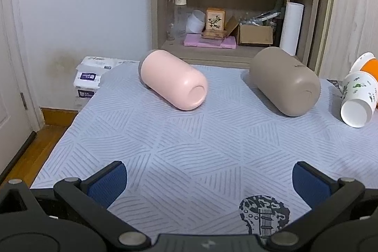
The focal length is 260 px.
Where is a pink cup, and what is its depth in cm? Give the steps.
Position in the image: (174, 85)
Edges: (161, 96), (186, 62)
Apparent size = sqrt((186 - 161)^2 + (96 - 62)^2) = 42 px
True size ≈ 6.1 cm
Distance = focal length * true size / apparent size = 260 * 6.1 / 42 = 37.8 cm
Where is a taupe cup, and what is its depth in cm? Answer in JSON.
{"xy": [287, 85], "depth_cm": 34.4}
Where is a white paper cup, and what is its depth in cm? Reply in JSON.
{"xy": [360, 99], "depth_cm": 33.8}
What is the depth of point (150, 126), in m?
0.34
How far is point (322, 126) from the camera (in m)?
0.36
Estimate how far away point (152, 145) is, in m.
0.30
